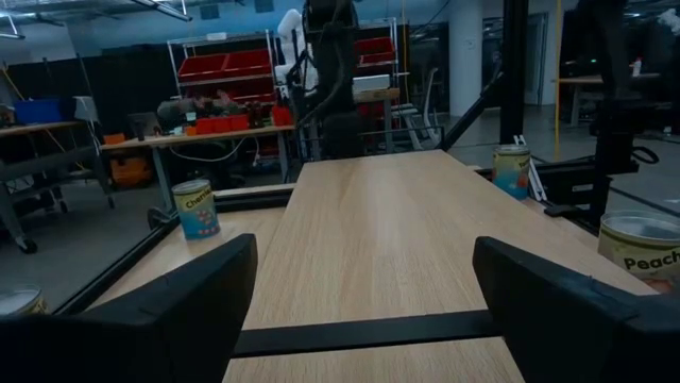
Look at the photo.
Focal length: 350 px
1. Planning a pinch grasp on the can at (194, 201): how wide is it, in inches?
2.5in.
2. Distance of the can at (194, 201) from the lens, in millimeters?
631mm.
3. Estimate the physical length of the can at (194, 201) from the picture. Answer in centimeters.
11.0cm.
